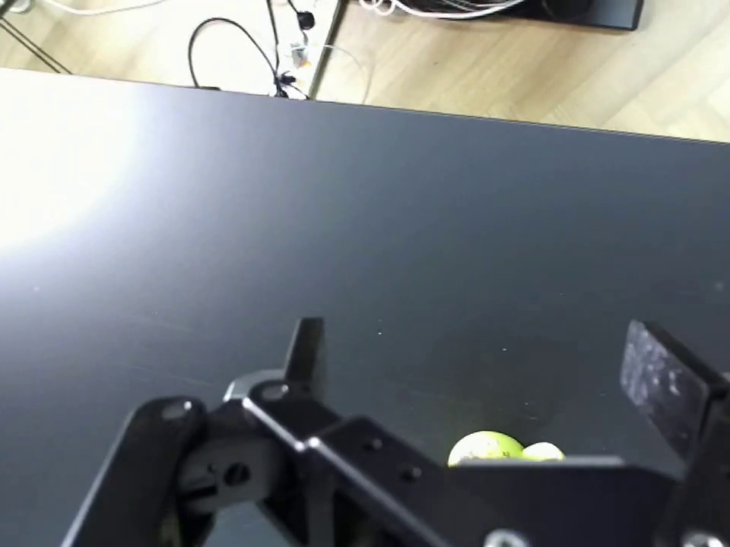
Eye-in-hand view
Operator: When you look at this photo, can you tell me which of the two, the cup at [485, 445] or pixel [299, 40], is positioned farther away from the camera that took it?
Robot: pixel [299, 40]
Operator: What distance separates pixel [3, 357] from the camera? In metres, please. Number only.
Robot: 0.640
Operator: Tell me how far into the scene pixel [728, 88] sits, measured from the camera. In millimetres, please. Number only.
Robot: 1120
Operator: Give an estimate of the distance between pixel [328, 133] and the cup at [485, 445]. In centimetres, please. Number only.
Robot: 33.2
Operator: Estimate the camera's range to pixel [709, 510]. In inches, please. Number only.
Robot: 2.9
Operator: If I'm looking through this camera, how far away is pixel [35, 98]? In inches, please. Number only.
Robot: 21.9
